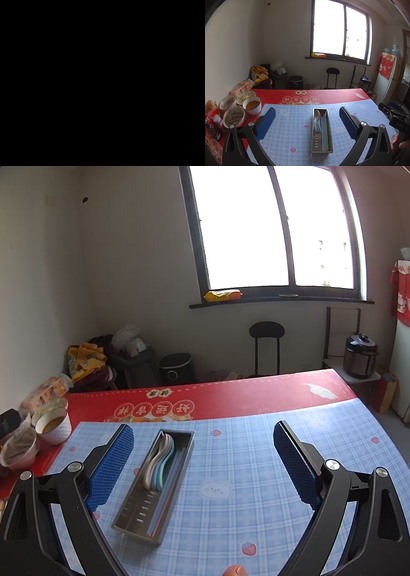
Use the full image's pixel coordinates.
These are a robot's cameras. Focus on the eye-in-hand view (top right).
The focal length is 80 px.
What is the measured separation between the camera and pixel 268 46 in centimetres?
114.1

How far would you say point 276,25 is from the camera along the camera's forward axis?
980 mm

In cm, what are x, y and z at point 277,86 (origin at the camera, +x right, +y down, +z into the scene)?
(-54.5, 3.4, 140.9)

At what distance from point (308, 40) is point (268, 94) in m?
1.050

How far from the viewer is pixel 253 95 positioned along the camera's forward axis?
0.561 m

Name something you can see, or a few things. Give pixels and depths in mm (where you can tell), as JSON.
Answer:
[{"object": "red tablecloth", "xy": [333, 94], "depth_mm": 685}, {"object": "black stool", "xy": [332, 78], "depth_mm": 1448}, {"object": "blue checked tablecloth", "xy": [288, 129], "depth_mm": 376}, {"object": "window", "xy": [339, 30]}, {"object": "utensil tray", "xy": [321, 130], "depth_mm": 375}]

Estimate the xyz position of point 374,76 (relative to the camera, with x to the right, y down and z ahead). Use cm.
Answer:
(180.1, -21.5, 153.3)

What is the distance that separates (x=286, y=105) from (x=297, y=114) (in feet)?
0.407

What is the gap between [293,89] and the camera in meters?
1.274

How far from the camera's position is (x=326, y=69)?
1399mm

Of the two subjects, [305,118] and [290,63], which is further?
[290,63]

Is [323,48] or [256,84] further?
[323,48]

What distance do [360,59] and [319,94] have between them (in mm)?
1525

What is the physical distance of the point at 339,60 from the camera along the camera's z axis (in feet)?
4.346

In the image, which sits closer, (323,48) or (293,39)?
(293,39)

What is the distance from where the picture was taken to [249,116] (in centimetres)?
39.7

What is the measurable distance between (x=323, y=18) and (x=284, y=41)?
86.7 centimetres

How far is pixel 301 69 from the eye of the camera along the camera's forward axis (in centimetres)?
136.9
